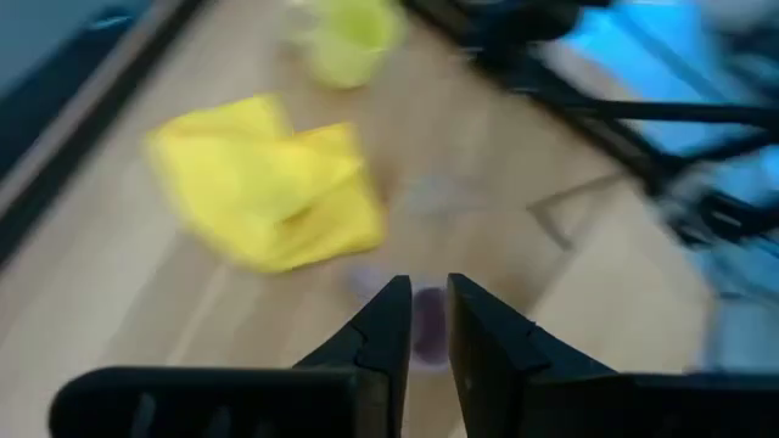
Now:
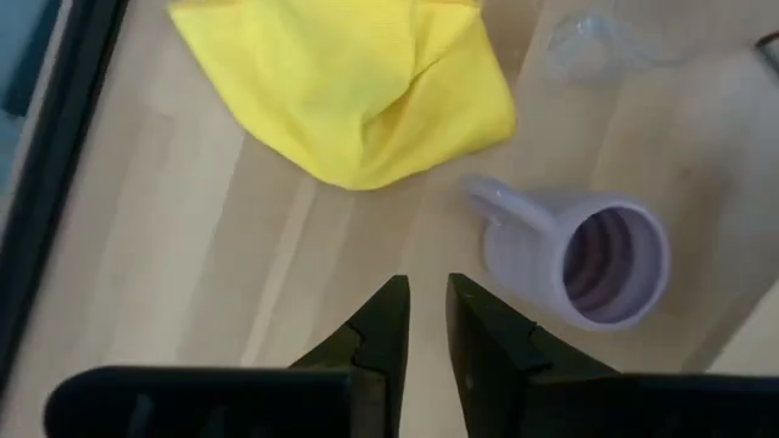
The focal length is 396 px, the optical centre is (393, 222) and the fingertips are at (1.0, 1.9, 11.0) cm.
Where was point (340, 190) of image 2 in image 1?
[250, 273]
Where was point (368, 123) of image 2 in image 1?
[278, 224]
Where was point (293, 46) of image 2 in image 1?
[233, 169]
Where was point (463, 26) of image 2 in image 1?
[350, 172]
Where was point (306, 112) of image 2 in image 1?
[235, 212]
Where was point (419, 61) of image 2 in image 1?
[318, 189]
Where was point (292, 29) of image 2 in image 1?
[234, 159]
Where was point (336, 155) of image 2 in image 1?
[254, 241]
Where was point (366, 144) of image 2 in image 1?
[276, 237]
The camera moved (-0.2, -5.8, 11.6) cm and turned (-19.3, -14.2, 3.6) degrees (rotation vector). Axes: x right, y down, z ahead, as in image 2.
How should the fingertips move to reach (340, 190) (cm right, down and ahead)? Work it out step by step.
Match in image 1: (250, 273)
Lens distortion: small
Corrected for the turn = (250, 273) rotated by (19.3, 14.2, -3.6) degrees = (353, 144)
Shift in y = 144 - 190 = -46 px
Pixels from centre = 144 - 222 = -78 px
Depth = (focal length * move down - pixels from centre * move ahead) / shift = (396 * (-5.8) - (-78) * 11.6) / (-46) = (-2296.8 - (-904.8)) / (-46) = -1392 / (-46) = 30.3 cm
Right of the camera = (x - centre x) * depth / focal length = (340 - 393) * 30.3 / 396 = -4.1 cm
Down from the camera = (y - centre y) * depth / focal length = (190 - 222) * 30.3 / 396 = -2.4 cm
From the fingertips = (right, down, depth) - fingertips = (-4.1, -2.4, 30.3) - (1.0, 1.9, 11.0) = (-5.1, -4.3, 19.3) cm
Would closing now pinch that exact spot? no
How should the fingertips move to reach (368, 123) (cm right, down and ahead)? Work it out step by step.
Match in image 1: (278, 224)
Lens distortion: small
Corrected for the turn = (278, 224) rotated by (19.3, 14.2, -3.6) degrees = (373, 92)
Shift in y = 92 - 123 = -31 px
Pixels from centre = 92 - 222 = -130 px
Depth = (focal length * move down - pixels from centre * move ahead) / shift = (396 * (-5.8) - (-130) * 11.6) / (-31) = (-2296.8 - (-1508)) / (-31) = -788.8 / (-31) = 25.4 cm
Right of the camera = (x - centre x) * depth / focal length = (368 - 393) * 25.4 / 396 = -1.6 cm
Down from the camera = (y - centre y) * depth / focal length = (123 - 222) * 25.4 / 396 = -6.3 cm
From the fingertips = (right, down, depth) - fingertips = (-1.6, -6.3, 25.4) - (1.0, 1.9, 11.0) = (-2.6, -8.2, 14.4) cm
Would closing now pinch that exact spot? no
